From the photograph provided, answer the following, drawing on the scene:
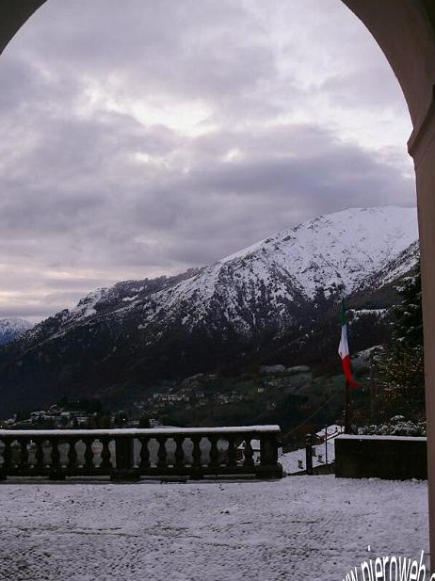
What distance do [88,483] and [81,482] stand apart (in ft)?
0.41

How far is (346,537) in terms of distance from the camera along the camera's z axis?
522 cm

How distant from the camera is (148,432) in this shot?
345 inches

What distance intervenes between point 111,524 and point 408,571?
10.4 ft

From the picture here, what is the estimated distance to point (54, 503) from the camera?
23.0 feet

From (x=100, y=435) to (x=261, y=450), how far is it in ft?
8.66

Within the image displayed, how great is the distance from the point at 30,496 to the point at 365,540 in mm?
4697

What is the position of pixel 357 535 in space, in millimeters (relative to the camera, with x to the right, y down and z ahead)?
(1382, 2420, 5266)

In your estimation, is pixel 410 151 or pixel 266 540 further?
pixel 266 540

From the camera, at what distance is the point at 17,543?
5.20 meters

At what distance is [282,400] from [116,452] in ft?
143

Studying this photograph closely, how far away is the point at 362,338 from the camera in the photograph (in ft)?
185

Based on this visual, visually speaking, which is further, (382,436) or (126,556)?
(382,436)

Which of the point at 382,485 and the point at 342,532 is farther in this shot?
the point at 382,485

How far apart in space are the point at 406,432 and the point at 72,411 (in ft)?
103

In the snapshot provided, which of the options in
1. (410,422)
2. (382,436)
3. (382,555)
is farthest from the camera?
(410,422)

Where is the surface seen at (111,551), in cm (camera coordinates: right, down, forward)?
(-97, 239, 492)

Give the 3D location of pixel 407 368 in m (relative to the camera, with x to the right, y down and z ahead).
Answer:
(5.26, 2.17, 14.79)

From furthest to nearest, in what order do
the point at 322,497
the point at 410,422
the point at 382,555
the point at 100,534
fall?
the point at 410,422 > the point at 322,497 > the point at 100,534 > the point at 382,555

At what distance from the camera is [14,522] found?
6.08m

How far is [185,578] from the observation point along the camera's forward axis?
4.22m

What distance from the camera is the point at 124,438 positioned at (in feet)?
28.7

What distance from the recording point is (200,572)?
436 centimetres
